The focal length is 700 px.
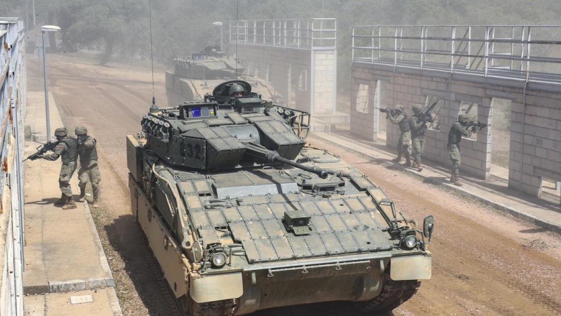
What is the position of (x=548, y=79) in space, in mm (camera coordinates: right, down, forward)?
(6410, -1866, 16766)

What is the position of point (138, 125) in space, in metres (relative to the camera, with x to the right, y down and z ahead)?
(-5.38, -1.21, 26.53)

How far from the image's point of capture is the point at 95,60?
55406mm

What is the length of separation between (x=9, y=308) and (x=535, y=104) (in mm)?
13270

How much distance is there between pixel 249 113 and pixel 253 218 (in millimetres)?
3409

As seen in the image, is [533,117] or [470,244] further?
[533,117]

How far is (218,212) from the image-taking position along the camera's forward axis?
8992 mm

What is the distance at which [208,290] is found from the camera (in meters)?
7.98

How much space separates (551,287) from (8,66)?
8.69m

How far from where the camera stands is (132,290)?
10.7 m

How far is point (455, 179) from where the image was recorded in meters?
17.4

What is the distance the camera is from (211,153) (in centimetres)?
1017

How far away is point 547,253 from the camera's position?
12.5 m

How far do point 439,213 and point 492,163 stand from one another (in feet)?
22.2

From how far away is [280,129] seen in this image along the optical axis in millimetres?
11164

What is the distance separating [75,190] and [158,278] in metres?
6.20

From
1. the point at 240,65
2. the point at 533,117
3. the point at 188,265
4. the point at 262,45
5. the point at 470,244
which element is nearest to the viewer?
the point at 188,265

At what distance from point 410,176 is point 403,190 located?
171 cm

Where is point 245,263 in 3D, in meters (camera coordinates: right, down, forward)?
(-0.41, 1.22, 8.18)

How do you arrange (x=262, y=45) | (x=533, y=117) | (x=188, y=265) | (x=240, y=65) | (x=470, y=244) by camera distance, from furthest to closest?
1. (x=262, y=45)
2. (x=240, y=65)
3. (x=533, y=117)
4. (x=470, y=244)
5. (x=188, y=265)

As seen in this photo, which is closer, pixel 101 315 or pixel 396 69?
pixel 101 315

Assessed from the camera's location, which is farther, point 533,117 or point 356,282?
point 533,117

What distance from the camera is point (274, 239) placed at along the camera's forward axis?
8602mm
